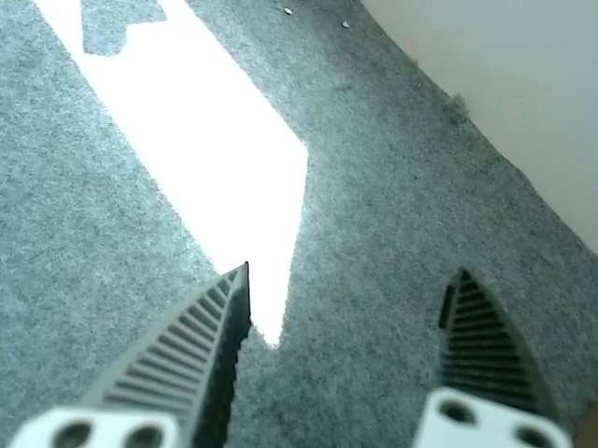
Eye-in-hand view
Query: The plain white wall at pixel (523, 84) to point (423, 233), how far? I need it in m.
Result: about 0.197 metres
Query: How far does the camera sit from point (391, 286)? I need it in m.
Result: about 0.329 metres
Query: Please give distance of point (492, 225) from point (177, 187). I need it in m.
Result: about 0.298 metres
Query: Depth of point (522, 266) from the viewer? I need it in m.
Result: about 0.396 metres
Query: Which is the more distant of point (399, 330) and point (492, 225)?
Result: point (492, 225)
Query: What's the depth of the plain white wall at pixel (523, 84) in this frame? I need it in m.
Result: about 0.425 metres
Query: If I'm looking through this camera, how far away is point (457, 154)? I need it in m.
Result: about 0.452 metres
